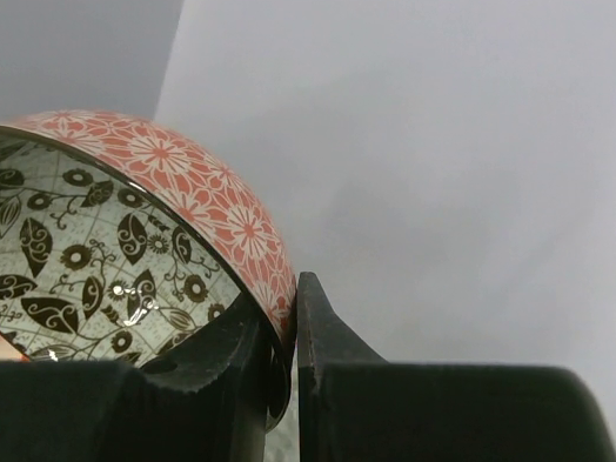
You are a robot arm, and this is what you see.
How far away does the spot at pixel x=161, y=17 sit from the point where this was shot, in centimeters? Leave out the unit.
57.9
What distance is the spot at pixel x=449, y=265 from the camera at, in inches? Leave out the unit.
21.4
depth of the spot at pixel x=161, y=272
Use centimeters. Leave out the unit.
16.7
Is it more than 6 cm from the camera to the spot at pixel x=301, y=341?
yes
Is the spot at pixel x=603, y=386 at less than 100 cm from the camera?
yes
